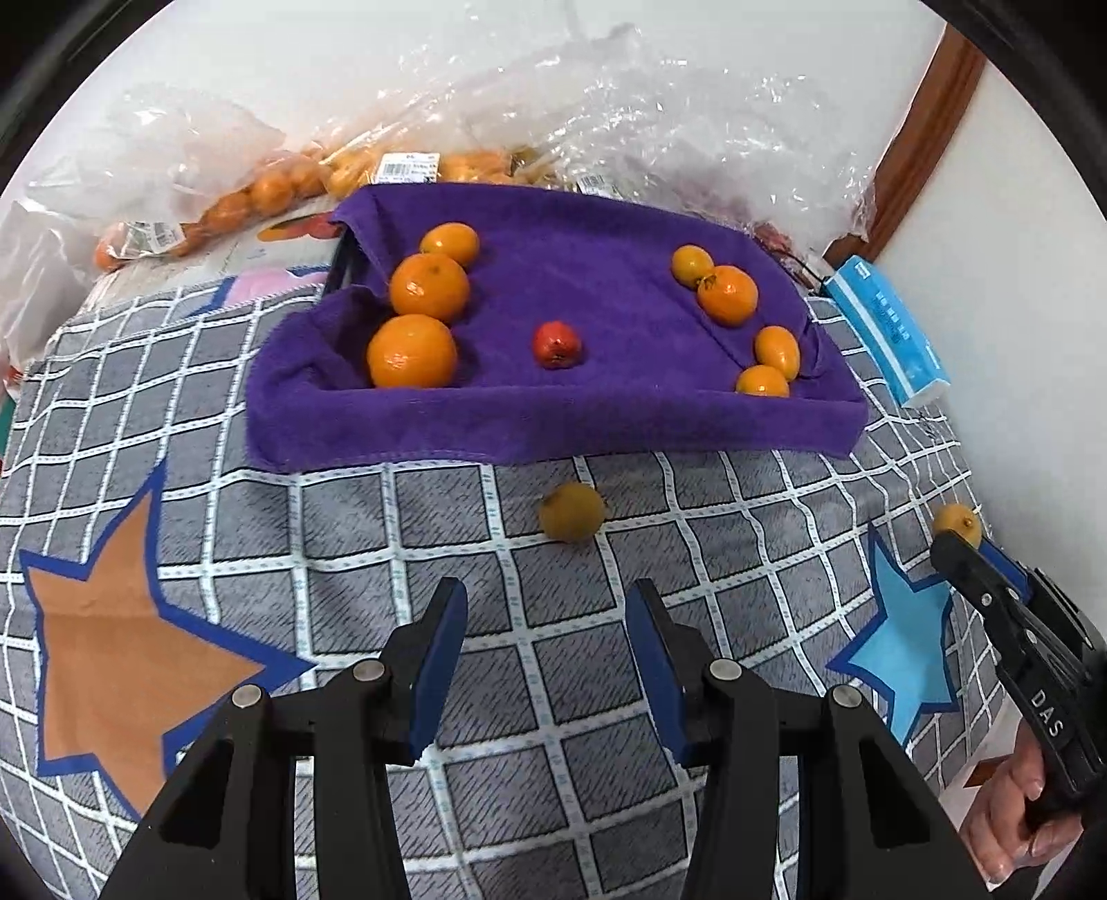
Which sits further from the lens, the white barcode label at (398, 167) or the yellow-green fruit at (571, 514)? The white barcode label is more distant.
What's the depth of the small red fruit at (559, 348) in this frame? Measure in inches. Around 7.8 in.
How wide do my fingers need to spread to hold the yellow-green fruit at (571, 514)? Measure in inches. About 1.0 in.
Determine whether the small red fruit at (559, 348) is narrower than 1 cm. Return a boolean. False
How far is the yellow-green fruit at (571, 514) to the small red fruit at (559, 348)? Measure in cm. Roughly 8.5 cm in a straight line.
